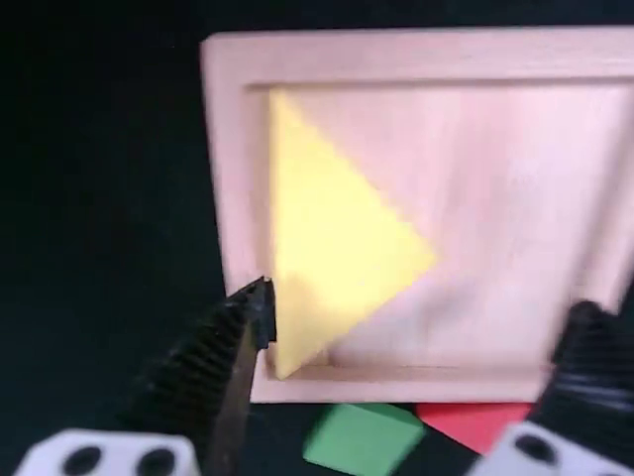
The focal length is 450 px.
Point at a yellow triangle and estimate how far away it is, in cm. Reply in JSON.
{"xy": [328, 268], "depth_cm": 13.8}
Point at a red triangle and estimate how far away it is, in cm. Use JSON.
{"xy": [472, 421], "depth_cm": 17.3}
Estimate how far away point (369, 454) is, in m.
0.180
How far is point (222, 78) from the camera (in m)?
0.120
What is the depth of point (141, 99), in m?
0.125
